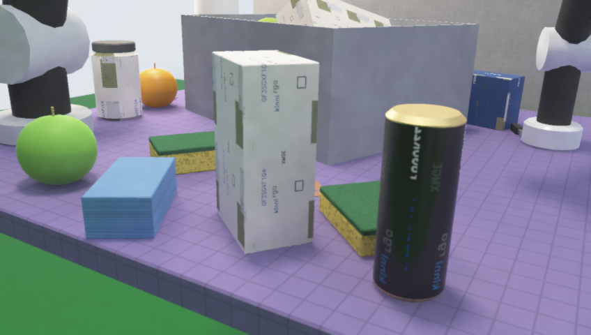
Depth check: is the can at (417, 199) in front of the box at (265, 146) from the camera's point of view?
yes
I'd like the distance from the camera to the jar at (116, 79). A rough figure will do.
822 mm
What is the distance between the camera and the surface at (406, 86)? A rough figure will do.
705 mm
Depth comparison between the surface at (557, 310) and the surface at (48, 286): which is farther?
the surface at (48, 286)
